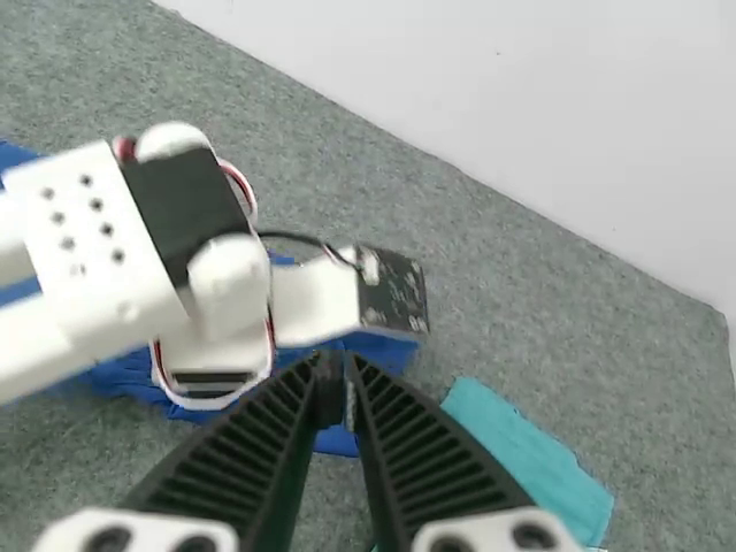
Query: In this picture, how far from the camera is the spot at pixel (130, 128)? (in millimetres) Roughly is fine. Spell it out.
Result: Four hundred twenty-eight millimetres
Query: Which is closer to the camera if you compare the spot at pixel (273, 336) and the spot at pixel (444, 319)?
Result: The spot at pixel (273, 336)
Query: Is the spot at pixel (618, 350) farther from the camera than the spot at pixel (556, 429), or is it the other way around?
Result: The spot at pixel (618, 350)
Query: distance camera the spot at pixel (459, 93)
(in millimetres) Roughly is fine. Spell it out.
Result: Five hundred six millimetres
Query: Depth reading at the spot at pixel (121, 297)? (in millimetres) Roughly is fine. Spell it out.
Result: One hundred forty millimetres
